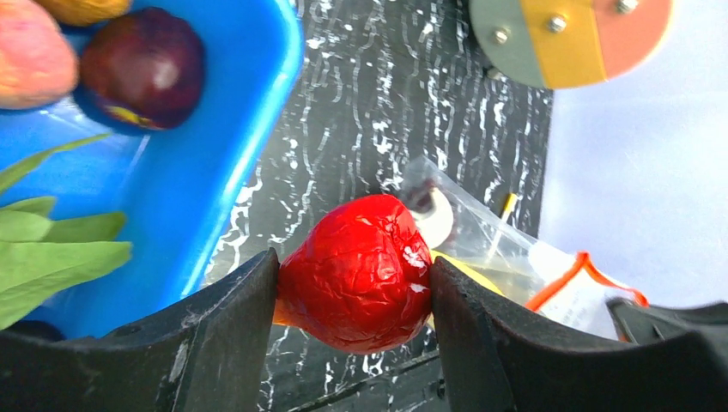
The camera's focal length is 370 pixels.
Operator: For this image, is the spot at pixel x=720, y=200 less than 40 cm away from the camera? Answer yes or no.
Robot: no
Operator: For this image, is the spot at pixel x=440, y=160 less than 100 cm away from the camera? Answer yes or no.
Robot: yes
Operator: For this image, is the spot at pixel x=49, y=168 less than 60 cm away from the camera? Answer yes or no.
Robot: yes
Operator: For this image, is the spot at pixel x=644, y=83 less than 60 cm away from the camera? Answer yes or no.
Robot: no
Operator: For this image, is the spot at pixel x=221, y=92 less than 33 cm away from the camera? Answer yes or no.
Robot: yes
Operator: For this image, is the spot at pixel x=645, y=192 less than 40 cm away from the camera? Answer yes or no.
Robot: no
